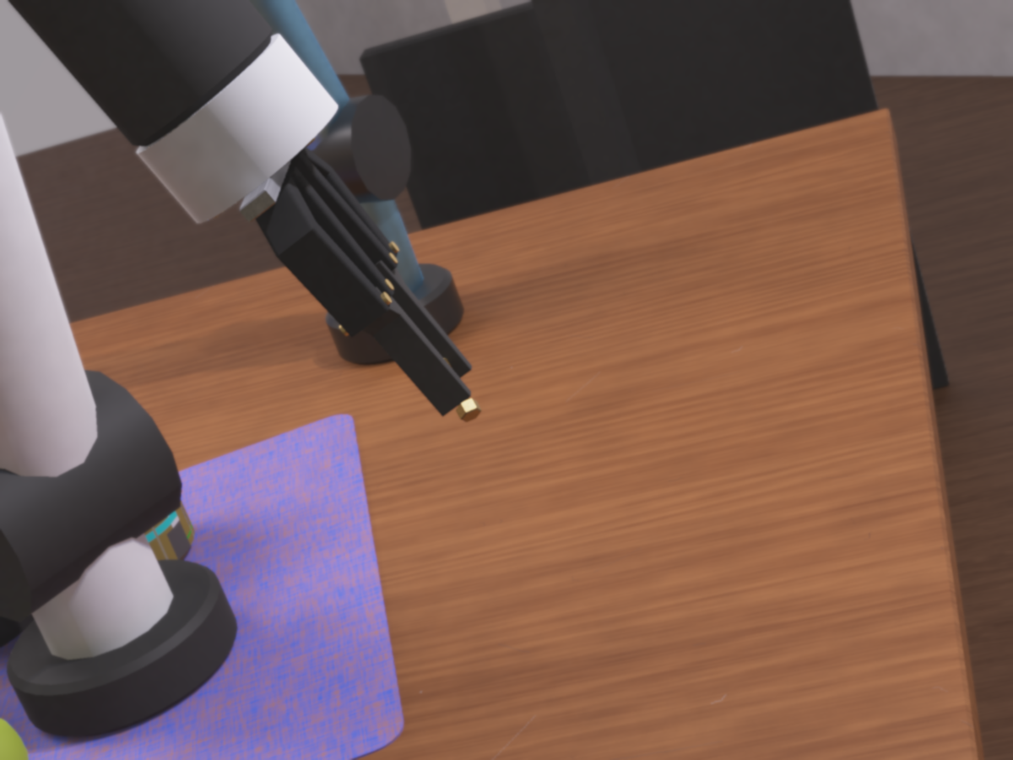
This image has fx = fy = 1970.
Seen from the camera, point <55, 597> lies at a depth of 1.041 metres.
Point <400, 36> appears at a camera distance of 5.148 metres.
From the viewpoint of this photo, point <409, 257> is 1.391 metres away.
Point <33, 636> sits 1.099 metres from the camera.
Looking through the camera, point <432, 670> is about 1.002 metres away.
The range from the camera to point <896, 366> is 1.134 metres.
